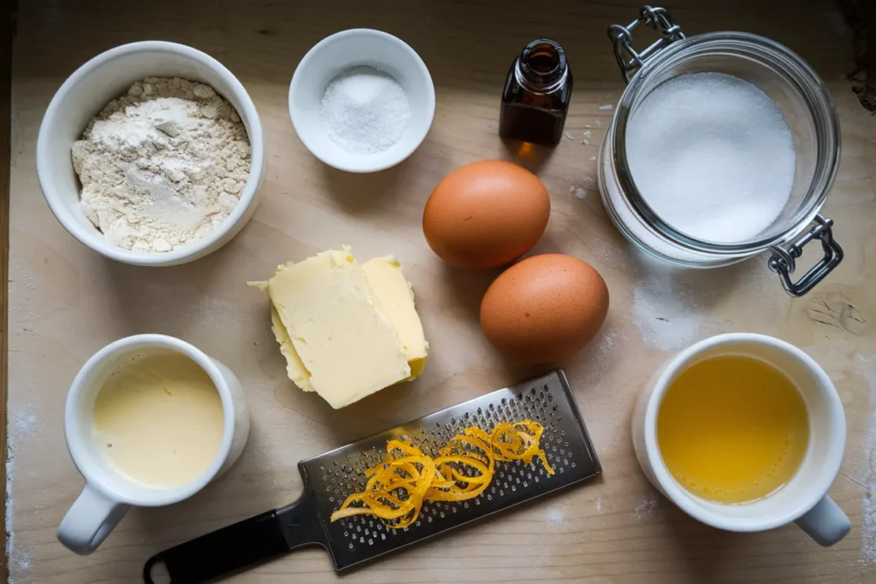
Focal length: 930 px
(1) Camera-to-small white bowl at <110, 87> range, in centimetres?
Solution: From the lens, the small white bowl at <110, 87> is about 39.7 centimeters away.
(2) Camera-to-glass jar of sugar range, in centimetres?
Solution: From the lens, the glass jar of sugar is about 39.3 centimeters away.
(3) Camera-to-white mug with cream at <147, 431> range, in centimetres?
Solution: From the lens, the white mug with cream at <147, 431> is about 39.3 centimeters away.
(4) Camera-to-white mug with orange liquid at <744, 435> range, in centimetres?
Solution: From the lens, the white mug with orange liquid at <744, 435> is about 40.5 centimeters away.
